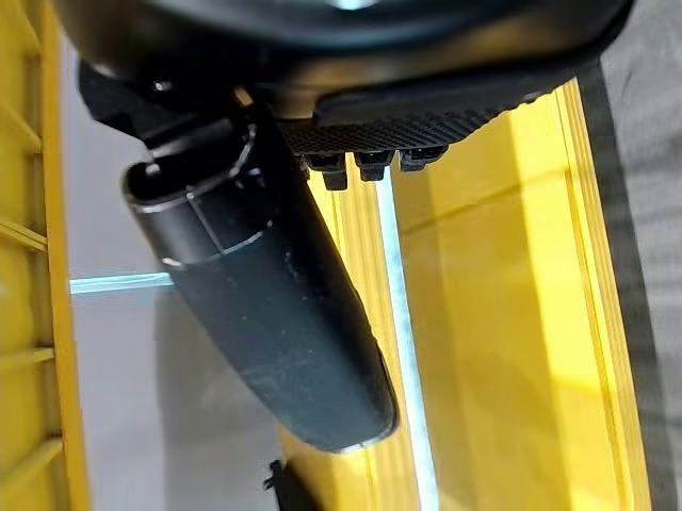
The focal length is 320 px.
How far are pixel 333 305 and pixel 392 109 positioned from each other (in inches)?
1.59

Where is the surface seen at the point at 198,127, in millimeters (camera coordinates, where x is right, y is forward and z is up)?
(-23, 52, 23)

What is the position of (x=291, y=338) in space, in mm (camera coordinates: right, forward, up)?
(-10, 66, -15)

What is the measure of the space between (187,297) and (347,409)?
0.045 meters

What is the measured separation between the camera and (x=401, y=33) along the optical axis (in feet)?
0.152

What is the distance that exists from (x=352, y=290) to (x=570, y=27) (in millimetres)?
58

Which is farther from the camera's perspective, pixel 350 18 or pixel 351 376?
pixel 351 376

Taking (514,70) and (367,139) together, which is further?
(367,139)

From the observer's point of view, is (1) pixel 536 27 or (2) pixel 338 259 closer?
(1) pixel 536 27

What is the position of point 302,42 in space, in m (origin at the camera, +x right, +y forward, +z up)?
(-0.006, 0.047, 0.033)

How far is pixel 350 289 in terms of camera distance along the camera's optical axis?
7.2 cm

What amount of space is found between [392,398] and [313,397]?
28mm

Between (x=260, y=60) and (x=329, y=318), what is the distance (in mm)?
47

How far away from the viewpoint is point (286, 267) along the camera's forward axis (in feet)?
0.193

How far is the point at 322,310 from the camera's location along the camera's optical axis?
65mm

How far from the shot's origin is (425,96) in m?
0.059

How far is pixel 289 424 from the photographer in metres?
0.081

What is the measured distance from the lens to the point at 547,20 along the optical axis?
0.150ft

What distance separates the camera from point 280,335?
0.214 feet

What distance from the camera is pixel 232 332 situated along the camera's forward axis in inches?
2.60

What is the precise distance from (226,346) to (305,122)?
50 millimetres
